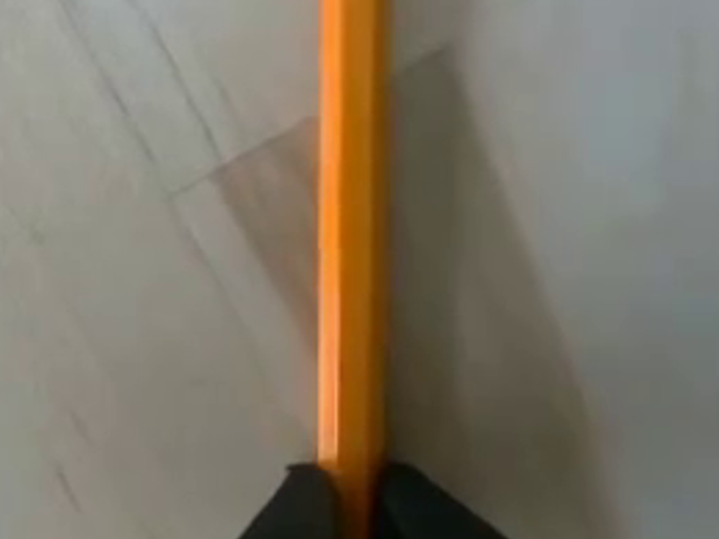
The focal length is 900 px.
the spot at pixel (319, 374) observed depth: 10.0 cm.
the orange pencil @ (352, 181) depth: 9.8 cm.
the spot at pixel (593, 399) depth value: 10.6 cm.
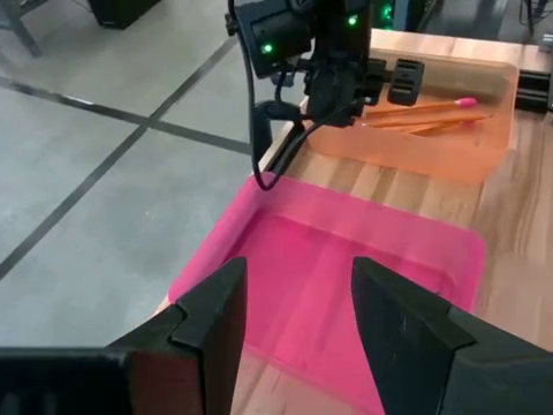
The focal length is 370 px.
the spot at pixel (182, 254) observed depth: 160.9 cm.
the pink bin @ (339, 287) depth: 40.7 cm.
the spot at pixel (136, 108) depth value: 240.5 cm.
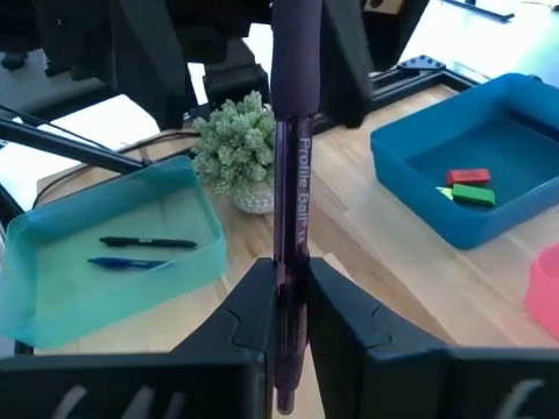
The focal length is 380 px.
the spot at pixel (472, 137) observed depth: 57.3 cm.
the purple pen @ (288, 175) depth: 9.4 cm.
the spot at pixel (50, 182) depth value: 62.9 cm.
